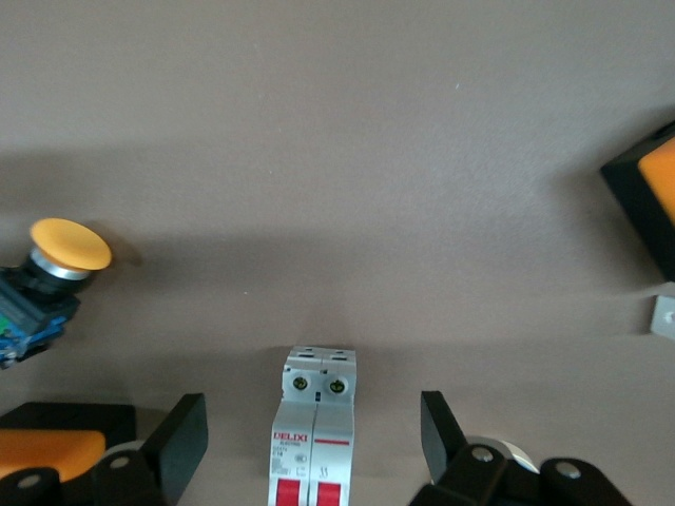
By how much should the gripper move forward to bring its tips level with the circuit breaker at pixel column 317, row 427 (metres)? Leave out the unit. 0.017
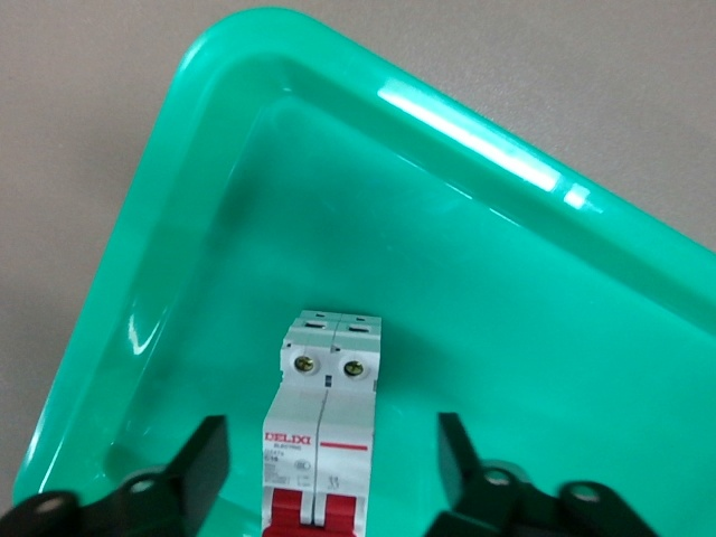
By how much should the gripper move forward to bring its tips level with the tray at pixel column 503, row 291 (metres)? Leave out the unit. 0.028
